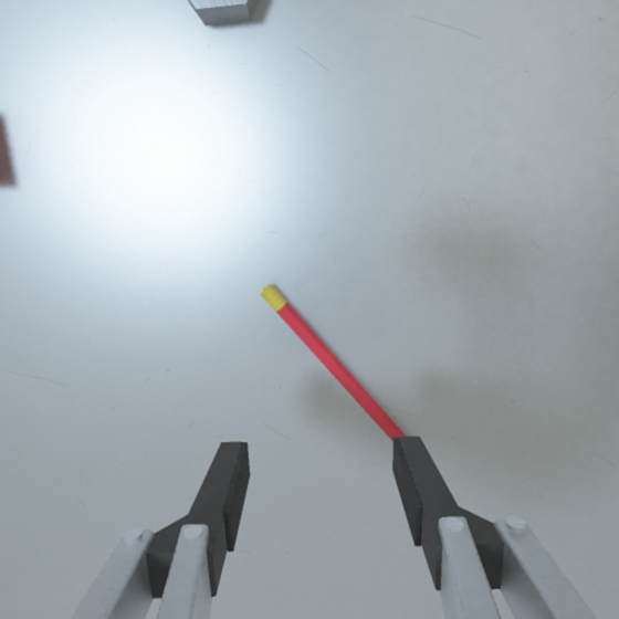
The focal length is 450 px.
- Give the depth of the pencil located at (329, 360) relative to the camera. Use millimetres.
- 252 mm
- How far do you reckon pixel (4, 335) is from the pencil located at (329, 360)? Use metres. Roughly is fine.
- 0.18 m
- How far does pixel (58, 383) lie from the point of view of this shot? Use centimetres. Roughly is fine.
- 26 cm
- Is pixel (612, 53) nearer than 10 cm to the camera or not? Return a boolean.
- false
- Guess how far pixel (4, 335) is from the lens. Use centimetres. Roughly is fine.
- 25 cm
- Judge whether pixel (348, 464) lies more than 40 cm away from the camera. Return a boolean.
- false
